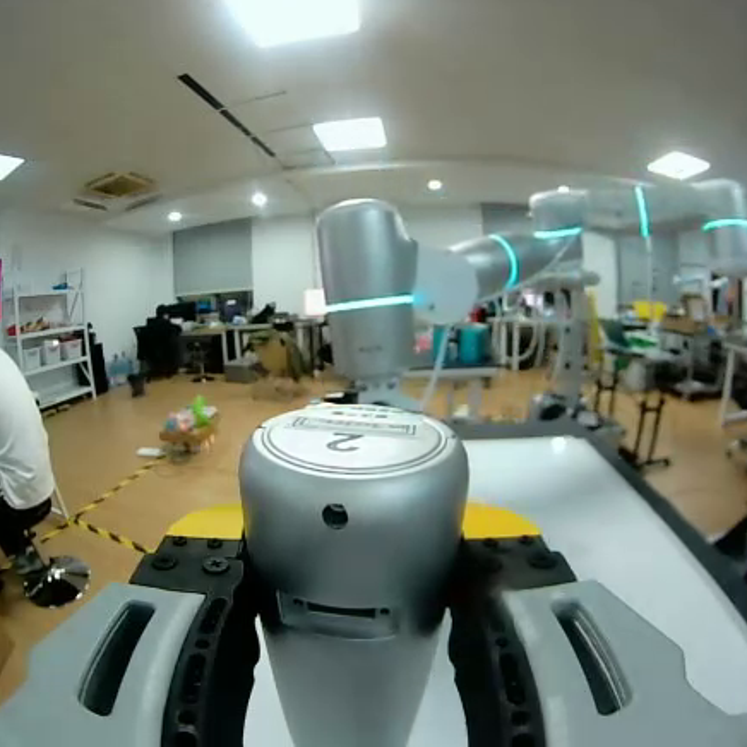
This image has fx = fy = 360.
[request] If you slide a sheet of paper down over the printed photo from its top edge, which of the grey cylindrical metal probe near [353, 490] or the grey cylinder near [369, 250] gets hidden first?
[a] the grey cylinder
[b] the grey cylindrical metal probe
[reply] [a] the grey cylinder
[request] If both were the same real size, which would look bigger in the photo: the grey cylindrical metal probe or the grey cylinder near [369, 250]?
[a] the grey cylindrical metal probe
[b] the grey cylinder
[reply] [a] the grey cylindrical metal probe
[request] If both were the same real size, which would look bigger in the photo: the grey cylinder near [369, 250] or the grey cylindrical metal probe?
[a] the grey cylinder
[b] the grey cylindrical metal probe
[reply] [b] the grey cylindrical metal probe
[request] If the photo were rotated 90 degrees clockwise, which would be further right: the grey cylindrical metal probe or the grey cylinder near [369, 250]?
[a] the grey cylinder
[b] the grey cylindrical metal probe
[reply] [a] the grey cylinder
